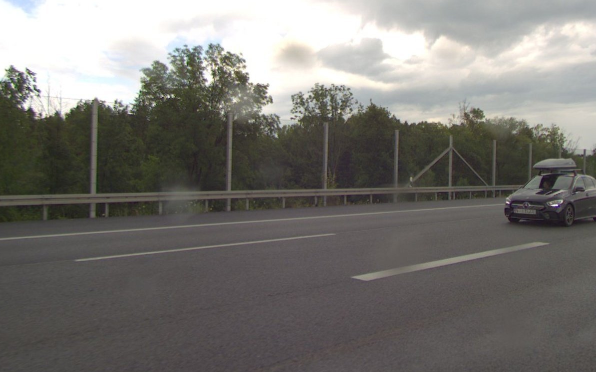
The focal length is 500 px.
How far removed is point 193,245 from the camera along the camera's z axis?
31.8 ft

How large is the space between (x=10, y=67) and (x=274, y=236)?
30054 millimetres

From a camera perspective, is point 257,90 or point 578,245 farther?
point 257,90

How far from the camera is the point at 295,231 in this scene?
1242 centimetres

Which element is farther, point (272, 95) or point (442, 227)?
point (272, 95)

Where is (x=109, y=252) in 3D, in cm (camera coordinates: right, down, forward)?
(-346, 117, 913)

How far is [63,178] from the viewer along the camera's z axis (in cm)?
4061

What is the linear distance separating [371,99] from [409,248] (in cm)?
5573

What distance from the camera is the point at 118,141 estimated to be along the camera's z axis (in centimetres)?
5516

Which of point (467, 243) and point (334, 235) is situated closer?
point (467, 243)

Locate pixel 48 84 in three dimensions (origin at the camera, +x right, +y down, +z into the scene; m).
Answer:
(-20.65, -8.11, 40.75)

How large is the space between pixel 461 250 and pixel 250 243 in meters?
4.13

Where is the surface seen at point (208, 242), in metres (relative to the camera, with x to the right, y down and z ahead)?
(-1.86, 1.13, 10.41)

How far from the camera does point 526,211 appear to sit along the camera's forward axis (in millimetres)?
14982

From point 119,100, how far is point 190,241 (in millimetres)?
50305

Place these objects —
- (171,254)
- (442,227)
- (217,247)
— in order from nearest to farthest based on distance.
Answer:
(171,254) < (217,247) < (442,227)

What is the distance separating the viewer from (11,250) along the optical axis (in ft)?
30.2

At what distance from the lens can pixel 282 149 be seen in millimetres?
68129

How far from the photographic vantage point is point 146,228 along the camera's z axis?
42.1 feet

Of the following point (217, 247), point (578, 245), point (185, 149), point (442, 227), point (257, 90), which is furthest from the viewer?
point (257, 90)

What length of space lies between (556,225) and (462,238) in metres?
4.62

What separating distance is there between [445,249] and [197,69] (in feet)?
119

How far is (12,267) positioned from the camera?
297 inches
